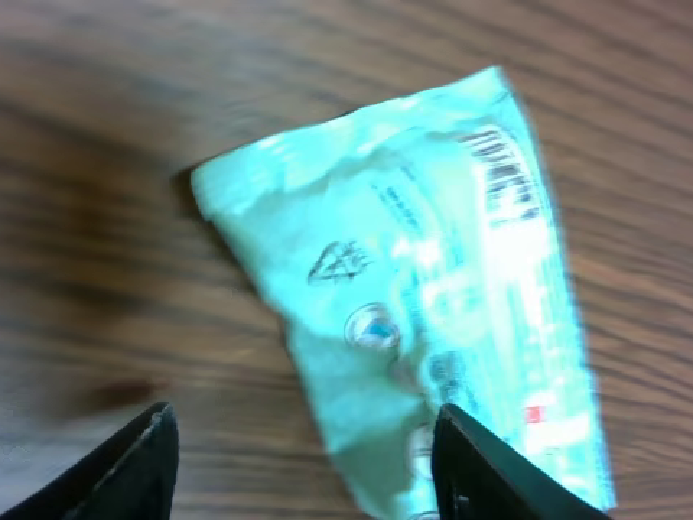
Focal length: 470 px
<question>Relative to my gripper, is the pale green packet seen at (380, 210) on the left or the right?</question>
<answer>Should be right.</answer>
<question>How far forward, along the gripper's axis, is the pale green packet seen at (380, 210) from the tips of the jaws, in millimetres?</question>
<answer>I'd say 33 millimetres.</answer>
